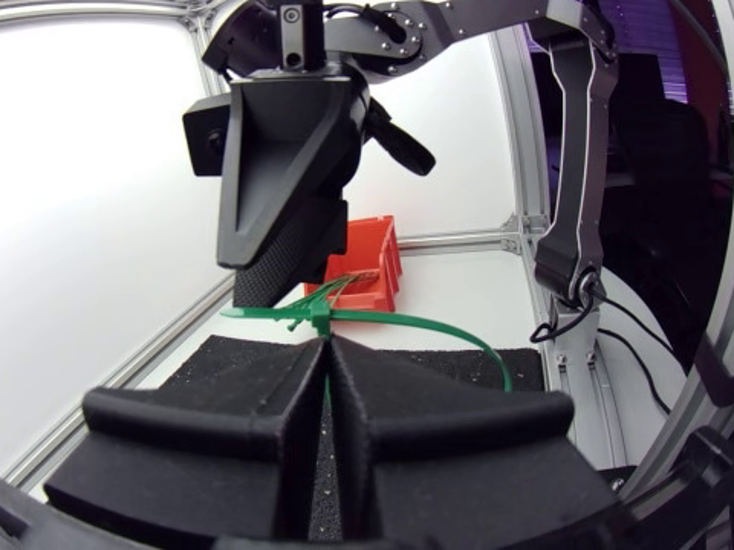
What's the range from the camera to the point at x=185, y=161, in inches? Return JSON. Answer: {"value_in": 28.5}
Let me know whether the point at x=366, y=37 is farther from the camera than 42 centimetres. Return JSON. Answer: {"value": false}
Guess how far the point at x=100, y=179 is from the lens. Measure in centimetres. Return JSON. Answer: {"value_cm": 50.5}
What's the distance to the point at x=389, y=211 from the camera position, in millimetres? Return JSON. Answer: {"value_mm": 832}
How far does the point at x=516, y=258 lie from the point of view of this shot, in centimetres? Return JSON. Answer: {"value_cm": 70.0}
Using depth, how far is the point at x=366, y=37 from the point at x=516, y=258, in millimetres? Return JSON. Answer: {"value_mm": 608}
